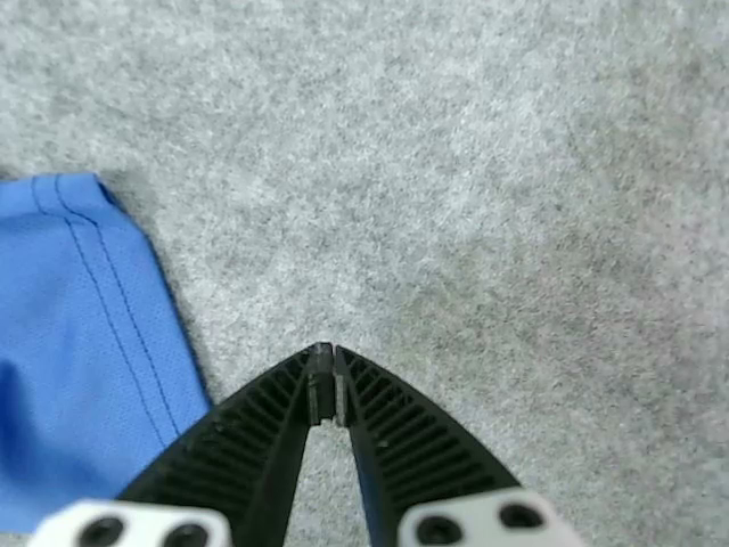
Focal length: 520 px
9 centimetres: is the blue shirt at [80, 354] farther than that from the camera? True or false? True
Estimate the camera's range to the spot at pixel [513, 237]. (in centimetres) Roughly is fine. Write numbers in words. Fifteen centimetres
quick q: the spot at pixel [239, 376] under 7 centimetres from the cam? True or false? False
